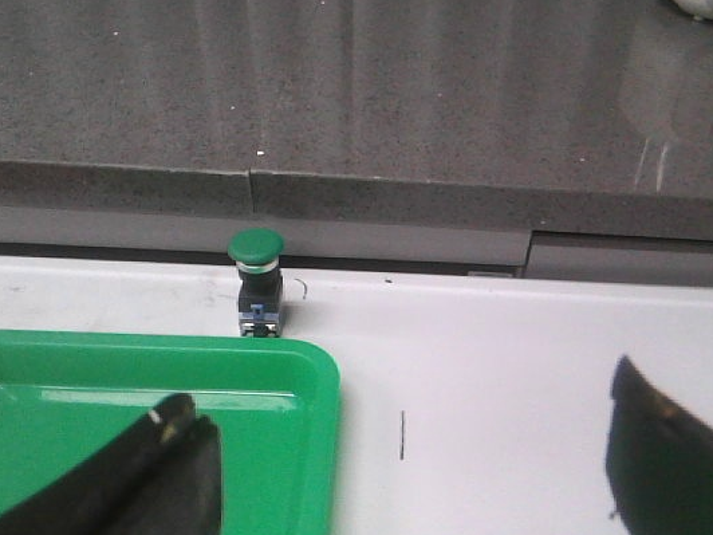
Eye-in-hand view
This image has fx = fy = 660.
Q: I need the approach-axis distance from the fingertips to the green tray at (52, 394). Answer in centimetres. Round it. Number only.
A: 28
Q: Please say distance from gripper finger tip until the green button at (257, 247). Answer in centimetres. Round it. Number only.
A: 36
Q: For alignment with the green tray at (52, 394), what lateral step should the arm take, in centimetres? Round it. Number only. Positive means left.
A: 23
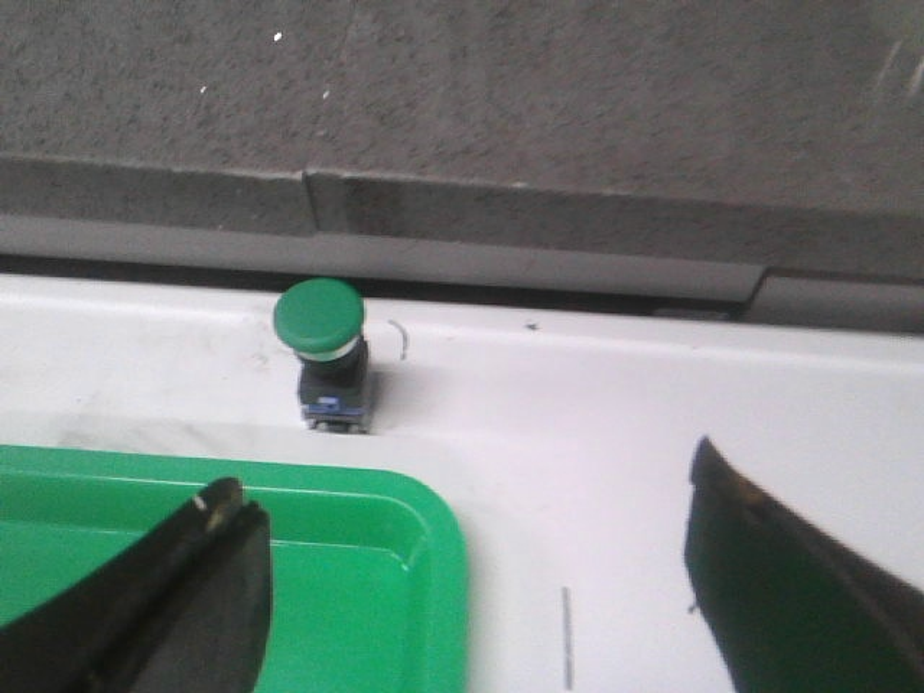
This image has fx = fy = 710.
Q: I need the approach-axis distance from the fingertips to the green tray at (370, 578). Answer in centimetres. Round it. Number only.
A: 14
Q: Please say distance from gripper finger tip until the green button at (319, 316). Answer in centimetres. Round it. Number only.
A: 19
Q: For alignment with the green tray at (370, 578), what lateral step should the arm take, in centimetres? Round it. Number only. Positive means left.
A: 4
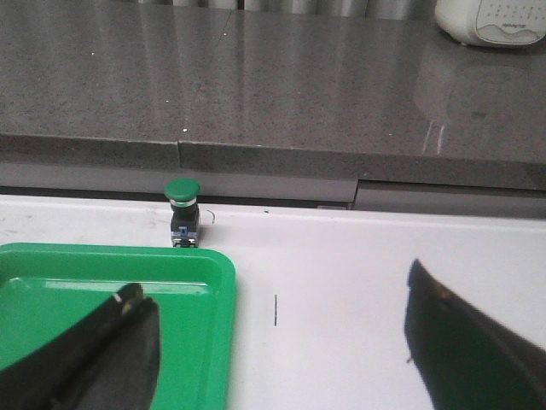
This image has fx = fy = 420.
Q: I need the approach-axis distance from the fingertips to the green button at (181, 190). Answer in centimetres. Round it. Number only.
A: 33
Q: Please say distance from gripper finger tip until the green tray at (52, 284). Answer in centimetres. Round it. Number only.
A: 40
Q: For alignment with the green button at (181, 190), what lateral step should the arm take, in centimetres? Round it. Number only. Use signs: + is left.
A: 10
